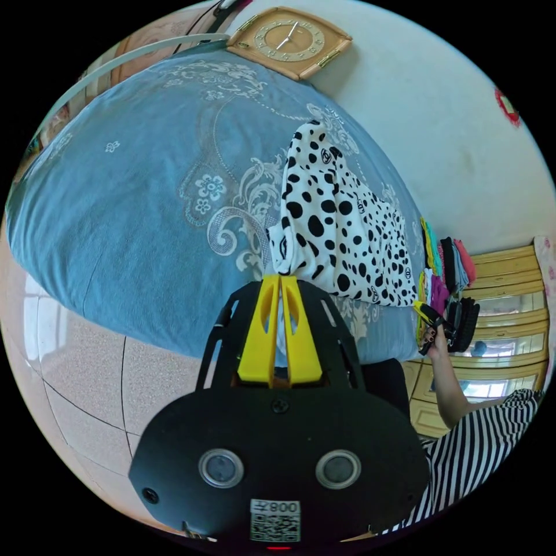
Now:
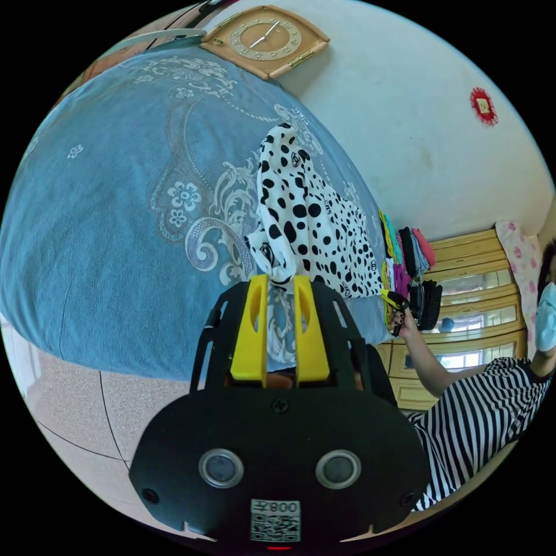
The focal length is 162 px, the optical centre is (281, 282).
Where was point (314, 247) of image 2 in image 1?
[342, 244]
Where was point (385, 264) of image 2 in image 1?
[423, 274]
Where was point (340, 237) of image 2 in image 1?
[373, 239]
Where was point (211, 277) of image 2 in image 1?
[228, 262]
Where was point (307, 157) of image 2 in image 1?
[339, 155]
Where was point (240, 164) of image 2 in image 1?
[268, 159]
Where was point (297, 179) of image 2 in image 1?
[327, 175]
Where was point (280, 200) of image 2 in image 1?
[304, 194]
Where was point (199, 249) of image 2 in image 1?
[220, 235]
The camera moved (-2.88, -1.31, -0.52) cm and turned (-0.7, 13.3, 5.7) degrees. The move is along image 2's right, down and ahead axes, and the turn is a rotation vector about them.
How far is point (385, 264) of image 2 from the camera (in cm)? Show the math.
In image 1: (423, 274)
Lens distortion: too large to triangulate
Estimated depth ≈ 83.6 cm
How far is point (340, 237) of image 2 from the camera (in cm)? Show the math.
In image 1: (373, 239)
Lens distortion: too large to triangulate
Estimated depth ≈ 43.7 cm
